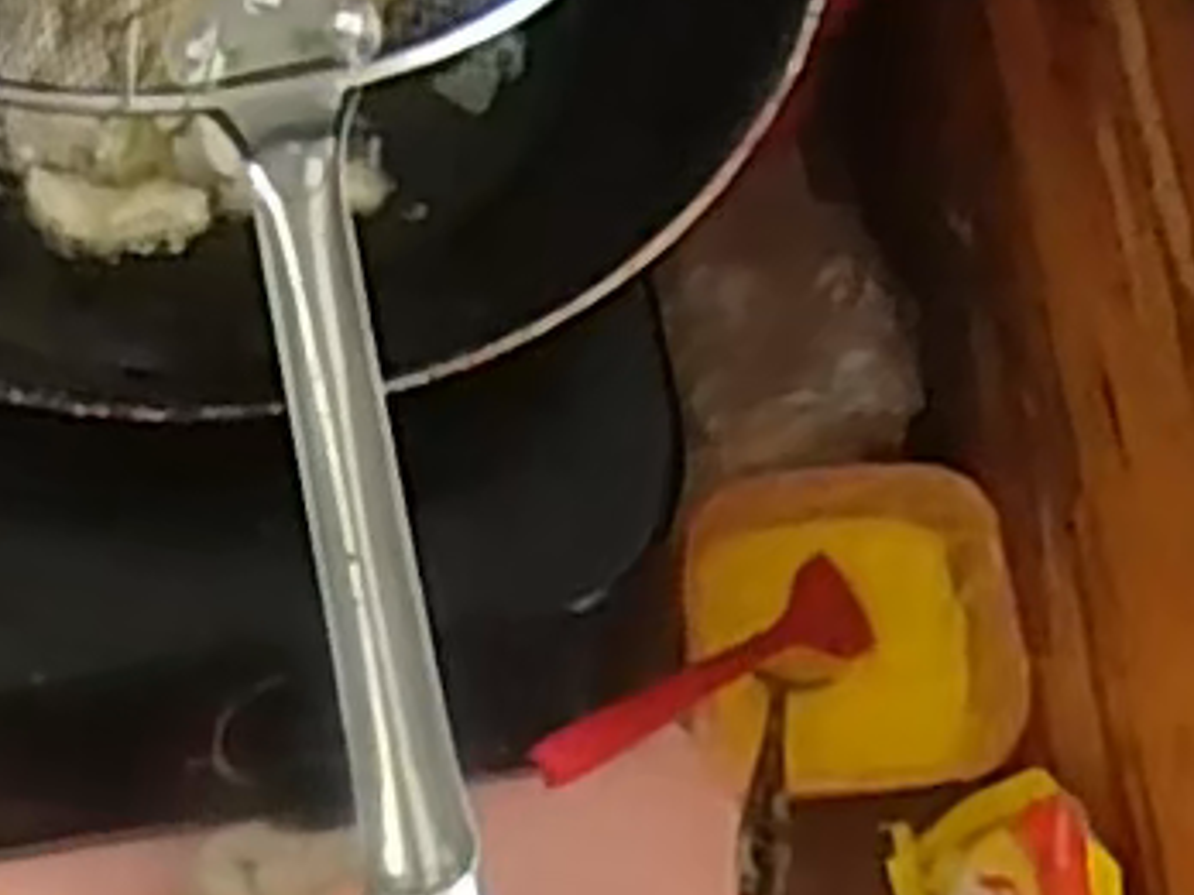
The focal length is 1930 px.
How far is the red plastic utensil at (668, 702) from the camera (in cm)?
57.4
